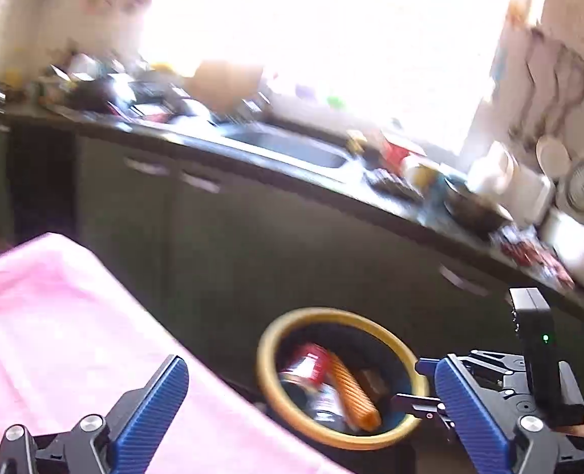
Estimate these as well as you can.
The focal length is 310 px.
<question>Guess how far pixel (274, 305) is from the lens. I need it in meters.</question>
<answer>Its depth is about 0.756 meters.</answer>
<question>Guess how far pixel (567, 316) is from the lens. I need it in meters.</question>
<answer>Its depth is about 0.499 meters.</answer>
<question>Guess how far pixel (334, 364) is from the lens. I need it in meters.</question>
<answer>Its depth is about 0.433 meters.</answer>
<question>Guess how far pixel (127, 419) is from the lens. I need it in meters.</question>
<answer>Its depth is about 0.068 meters.</answer>
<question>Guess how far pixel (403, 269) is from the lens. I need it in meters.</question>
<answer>Its depth is about 0.621 meters.</answer>
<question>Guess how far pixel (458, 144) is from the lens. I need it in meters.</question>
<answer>Its depth is about 0.979 meters.</answer>
